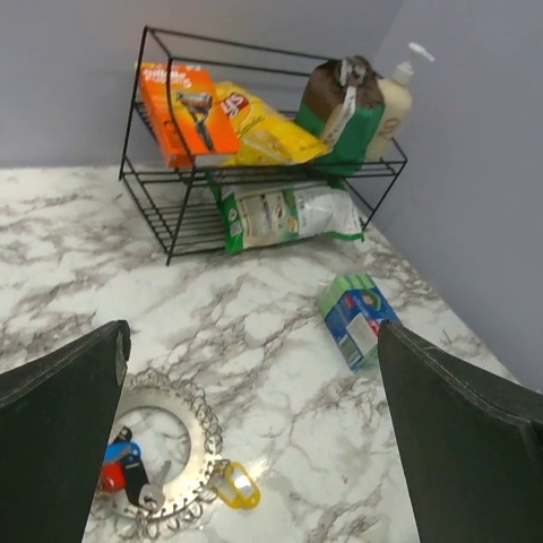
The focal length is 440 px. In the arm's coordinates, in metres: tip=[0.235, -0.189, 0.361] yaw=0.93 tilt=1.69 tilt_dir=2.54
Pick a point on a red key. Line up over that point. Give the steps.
Red key: pixel (111, 474)
Going straight down, the gripper lands: below the picture
Offset right in the picture ≈ -0.024 m
Offset up in the picture ≈ 0.076 m
Picture right, in the arm's axes = (cos(yaw), sin(yaw)) = (cos(0.93), sin(0.93)) = (0.598, 0.802)
Picture up, in the arm's axes = (-sin(yaw), cos(yaw)) = (-0.802, 0.598)
Move = offset right × picture right + offset up × picture up = -0.024 × (0.598, 0.802) + 0.076 × (-0.802, 0.598) = (-0.075, 0.026) m
New position = tip + move = (0.235, -0.189) + (-0.075, 0.026) = (0.160, -0.163) m
Distance to move = √((-0.075)² + 0.026²) = 0.079 m
Lined up before moving (within 0.02 m)? 0.079 ≥ 0.02, so no
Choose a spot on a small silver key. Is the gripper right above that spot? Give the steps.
Small silver key: pixel (151, 492)
Going straight down, the gripper lands: below the picture
Offset right in the picture ≈ 0.016 m
Offset up in the picture ≈ 0.069 m
Picture right, in the arm's axes = (cos(yaw), sin(yaw)) = (cos(0.93), sin(0.93)) = (0.598, 0.802)
Picture up, in the arm's axes = (-sin(yaw), cos(yaw)) = (-0.802, 0.598)
Move = offset right × picture right + offset up × picture up = 0.016 × (0.598, 0.802) + 0.069 × (-0.802, 0.598) = (-0.046, 0.054) m
New position = tip + move = (0.235, -0.189) + (-0.046, 0.054) = (0.189, -0.135) m
Distance to move = √((-0.046)² + 0.054²) = 0.071 m
Lined up (within 0.02 m)? 0.071 ≥ 0.02, so no
